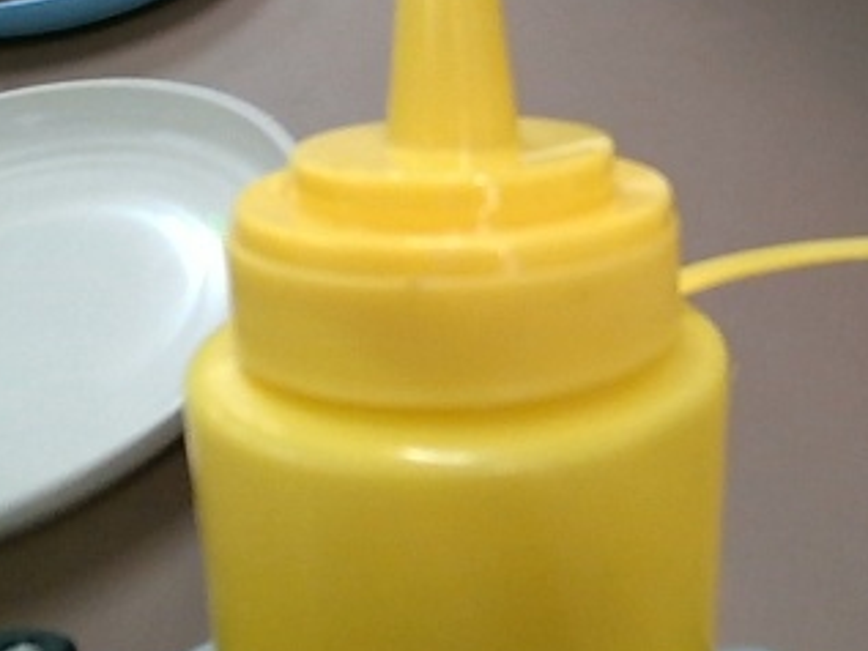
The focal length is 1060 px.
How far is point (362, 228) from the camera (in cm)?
8.3
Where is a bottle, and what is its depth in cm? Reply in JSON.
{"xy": [455, 403], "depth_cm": 8.1}
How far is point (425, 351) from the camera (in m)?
0.080
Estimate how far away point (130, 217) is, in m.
0.352
